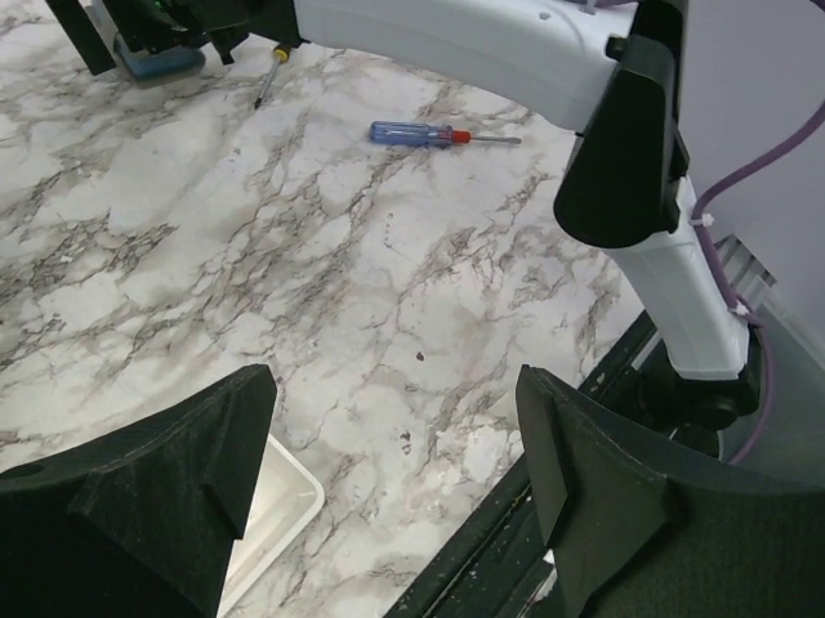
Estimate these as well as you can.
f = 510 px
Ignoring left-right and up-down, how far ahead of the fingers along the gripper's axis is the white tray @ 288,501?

2.4 in or so.

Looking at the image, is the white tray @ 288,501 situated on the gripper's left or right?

Going by the photo, left.

